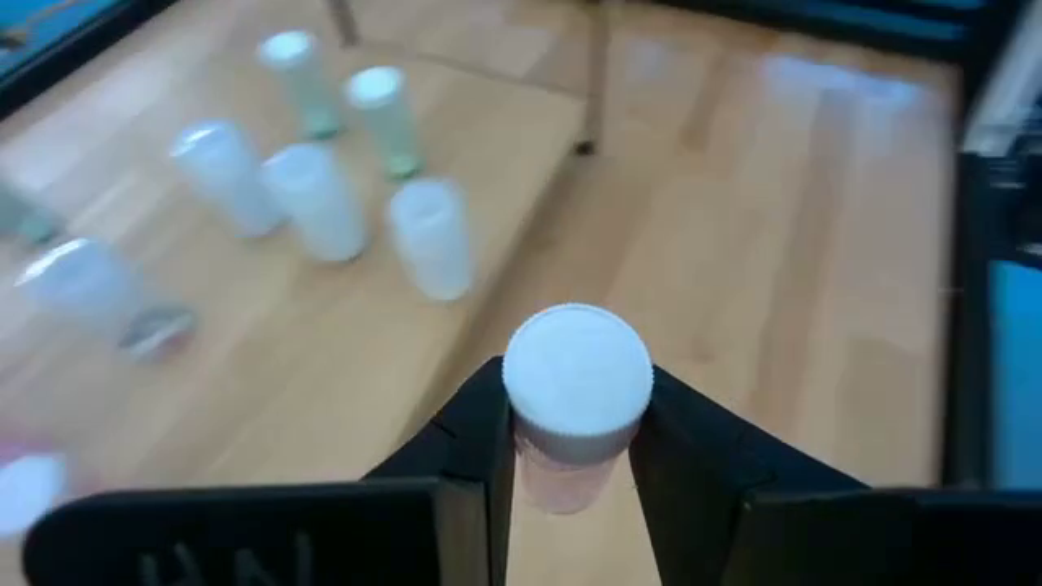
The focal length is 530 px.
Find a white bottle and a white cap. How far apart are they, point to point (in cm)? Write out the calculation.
White bottle: pixel (313, 192), depth ~ 26.2 cm
White cap: pixel (577, 360), depth ~ 9.4 cm
Offset across the image ~ 13.1 cm
Depth offset = 26.2 - 9.4 = 16.8 cm
Total distance = sqrt(offset across the image**2 + depth offset**2) = sqrt(13.1**2 + 16.8**2) = 21.3 cm
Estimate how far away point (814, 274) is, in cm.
33.7
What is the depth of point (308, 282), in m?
0.290
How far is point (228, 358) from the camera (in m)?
0.266
